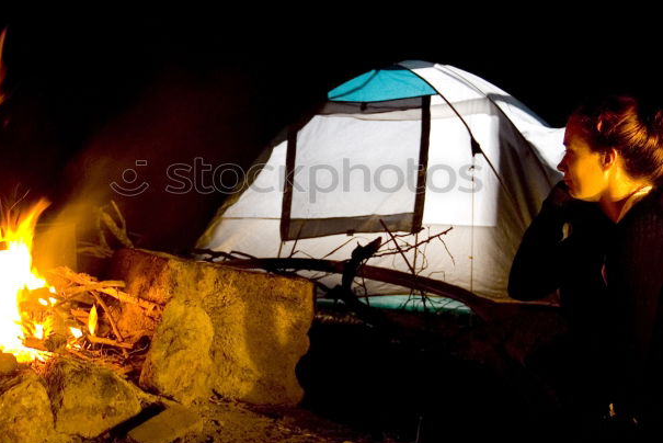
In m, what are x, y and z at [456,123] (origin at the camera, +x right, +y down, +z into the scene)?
(1.12, -0.89, 5.75)

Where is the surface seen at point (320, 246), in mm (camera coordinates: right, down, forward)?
(-107, 224, 5939)

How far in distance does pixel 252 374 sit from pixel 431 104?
3162 mm

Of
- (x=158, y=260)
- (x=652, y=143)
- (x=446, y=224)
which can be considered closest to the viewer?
(x=652, y=143)

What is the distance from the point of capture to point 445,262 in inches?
231

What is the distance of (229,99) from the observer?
10.5m

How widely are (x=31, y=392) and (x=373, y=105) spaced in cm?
389

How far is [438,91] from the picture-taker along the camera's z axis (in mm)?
5616

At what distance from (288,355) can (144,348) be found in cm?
87

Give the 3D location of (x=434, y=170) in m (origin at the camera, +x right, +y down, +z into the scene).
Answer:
(0.93, -0.47, 5.82)

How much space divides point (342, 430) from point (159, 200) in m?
5.53

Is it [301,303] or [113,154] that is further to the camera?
[113,154]

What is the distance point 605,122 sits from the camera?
2.49 meters

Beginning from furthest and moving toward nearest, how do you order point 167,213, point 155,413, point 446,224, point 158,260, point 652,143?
1. point 167,213
2. point 446,224
3. point 158,260
4. point 155,413
5. point 652,143

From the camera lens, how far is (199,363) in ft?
11.4

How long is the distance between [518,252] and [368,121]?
3042 millimetres

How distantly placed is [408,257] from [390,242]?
0.67 feet

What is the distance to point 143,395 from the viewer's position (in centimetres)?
326

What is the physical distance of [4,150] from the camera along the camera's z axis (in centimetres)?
813

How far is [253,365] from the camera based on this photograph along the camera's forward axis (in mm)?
3659

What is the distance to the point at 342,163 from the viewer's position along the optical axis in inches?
231

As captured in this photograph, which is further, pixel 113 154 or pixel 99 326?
pixel 113 154

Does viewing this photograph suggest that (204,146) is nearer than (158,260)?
No
